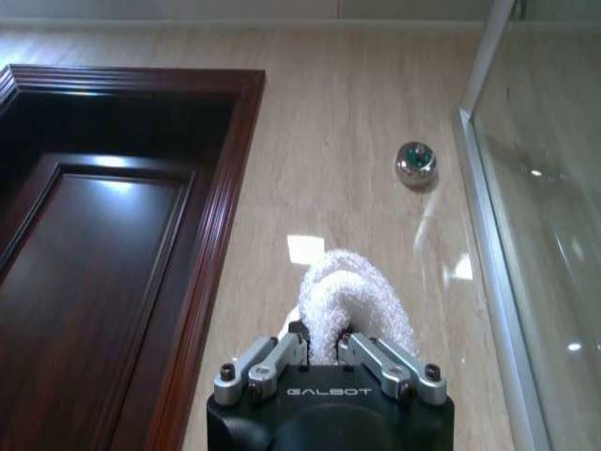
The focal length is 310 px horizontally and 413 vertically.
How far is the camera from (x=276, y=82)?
35.26 inches

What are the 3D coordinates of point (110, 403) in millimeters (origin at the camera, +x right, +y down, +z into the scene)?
(-386, 256, 593)

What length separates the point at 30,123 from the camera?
935 mm

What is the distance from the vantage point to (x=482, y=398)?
47.6 centimetres

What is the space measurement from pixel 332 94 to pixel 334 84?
0.121ft

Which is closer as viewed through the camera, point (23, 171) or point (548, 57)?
point (548, 57)

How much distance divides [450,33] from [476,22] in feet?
0.280

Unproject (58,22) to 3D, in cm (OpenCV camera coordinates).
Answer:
(-91.1, -57.5, 111.1)

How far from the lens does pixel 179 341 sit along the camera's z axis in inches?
20.90

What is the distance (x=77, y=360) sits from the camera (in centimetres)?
63.7

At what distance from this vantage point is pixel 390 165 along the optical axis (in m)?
0.726

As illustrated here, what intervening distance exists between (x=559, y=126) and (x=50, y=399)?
1.004 meters

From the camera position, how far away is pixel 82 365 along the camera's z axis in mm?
632

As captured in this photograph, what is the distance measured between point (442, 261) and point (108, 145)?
3.211 ft

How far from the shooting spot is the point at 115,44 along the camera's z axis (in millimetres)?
1034

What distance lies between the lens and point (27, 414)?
1.954ft

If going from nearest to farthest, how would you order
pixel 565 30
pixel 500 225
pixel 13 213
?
pixel 565 30, pixel 500 225, pixel 13 213

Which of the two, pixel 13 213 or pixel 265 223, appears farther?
pixel 13 213

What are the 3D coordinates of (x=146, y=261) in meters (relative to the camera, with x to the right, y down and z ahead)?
(-0.393, 0.058, 0.745)

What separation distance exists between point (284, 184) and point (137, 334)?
406mm

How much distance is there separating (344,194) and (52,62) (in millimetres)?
1052

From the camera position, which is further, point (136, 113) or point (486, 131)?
point (136, 113)

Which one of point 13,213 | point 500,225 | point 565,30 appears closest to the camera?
point 565,30
